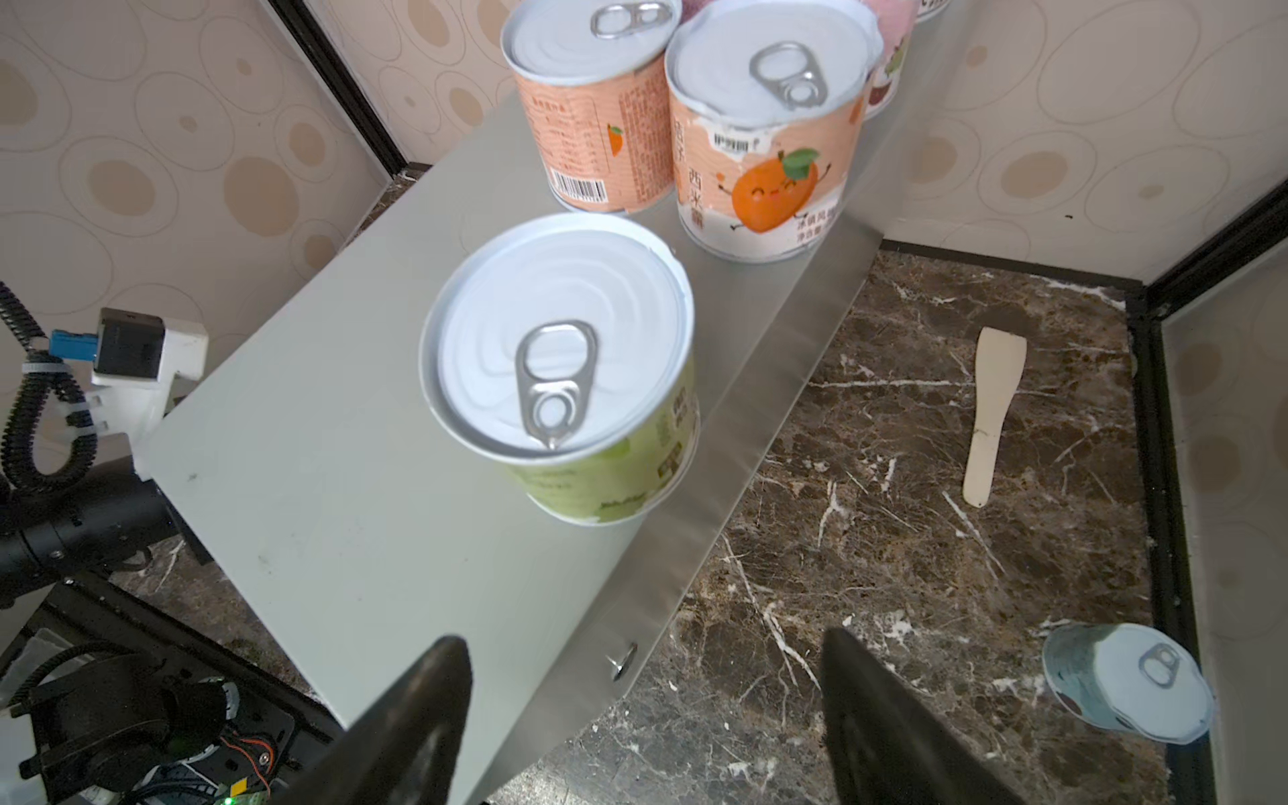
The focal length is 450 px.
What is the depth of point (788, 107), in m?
0.148
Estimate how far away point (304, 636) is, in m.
0.157
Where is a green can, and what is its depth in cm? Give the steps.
Pixel: (557, 342)
Edge pixels: (420, 376), (693, 364)
Apparent size = √((693 - 420)² + (376 - 364)²) = 273 px
Physical size ≈ 7.1 cm
Depth = focal length · physical size / apparent size = 450 · 7.1 / 273 = 11.7 cm
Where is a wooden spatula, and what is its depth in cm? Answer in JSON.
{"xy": [999, 350], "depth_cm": 53.7}
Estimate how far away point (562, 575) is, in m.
0.154
